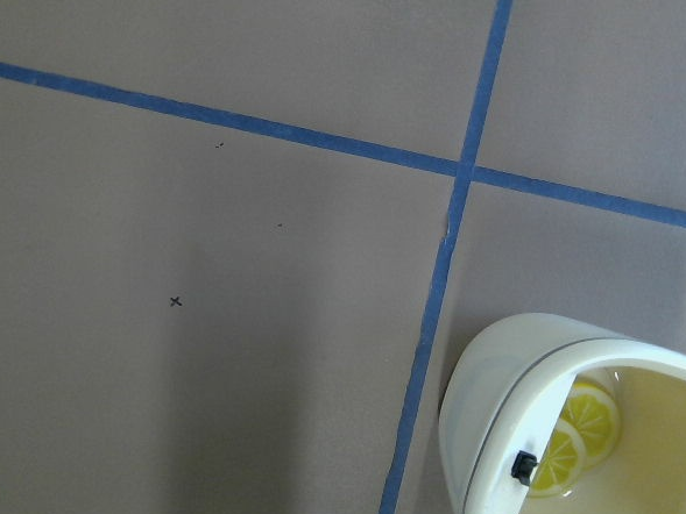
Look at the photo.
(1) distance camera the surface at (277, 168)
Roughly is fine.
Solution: around 35 cm
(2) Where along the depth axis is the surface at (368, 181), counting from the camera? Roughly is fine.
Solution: around 35 cm
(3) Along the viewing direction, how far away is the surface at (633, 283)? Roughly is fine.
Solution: around 35 cm
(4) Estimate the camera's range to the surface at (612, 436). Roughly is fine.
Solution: around 35 cm
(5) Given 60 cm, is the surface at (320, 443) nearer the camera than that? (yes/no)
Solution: yes
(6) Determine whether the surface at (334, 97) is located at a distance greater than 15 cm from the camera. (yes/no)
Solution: yes
